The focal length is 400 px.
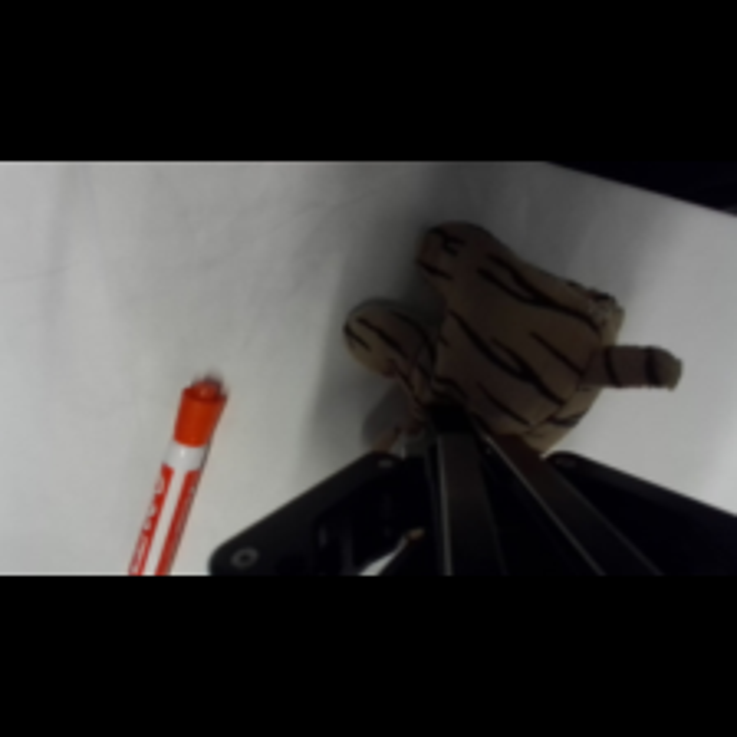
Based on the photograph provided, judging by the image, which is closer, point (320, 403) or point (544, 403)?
point (544, 403)

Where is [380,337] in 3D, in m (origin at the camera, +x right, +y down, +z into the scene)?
(0.004, -0.016, 0.173)

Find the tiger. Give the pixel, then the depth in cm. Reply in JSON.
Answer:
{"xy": [495, 337], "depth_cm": 14.6}

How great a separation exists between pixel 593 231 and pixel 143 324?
209 millimetres

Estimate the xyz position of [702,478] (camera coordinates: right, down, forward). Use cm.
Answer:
(17.2, 5.5, 20.6)

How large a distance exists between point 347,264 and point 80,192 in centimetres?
11.9

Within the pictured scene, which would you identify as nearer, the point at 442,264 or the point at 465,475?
the point at 465,475

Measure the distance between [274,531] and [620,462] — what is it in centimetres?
18.9

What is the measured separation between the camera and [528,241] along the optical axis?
17.8 centimetres

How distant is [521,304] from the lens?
144 mm

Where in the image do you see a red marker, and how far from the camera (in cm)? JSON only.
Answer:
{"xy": [179, 478], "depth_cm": 18.5}

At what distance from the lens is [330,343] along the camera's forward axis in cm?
18.7

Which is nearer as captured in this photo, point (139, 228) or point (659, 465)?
point (139, 228)

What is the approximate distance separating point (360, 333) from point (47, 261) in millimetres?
144

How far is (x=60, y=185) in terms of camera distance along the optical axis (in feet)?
0.562

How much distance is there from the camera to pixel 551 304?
0.141 metres

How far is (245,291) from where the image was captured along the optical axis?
182 millimetres

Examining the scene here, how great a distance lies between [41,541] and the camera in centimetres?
20.9

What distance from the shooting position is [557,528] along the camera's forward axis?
80 millimetres
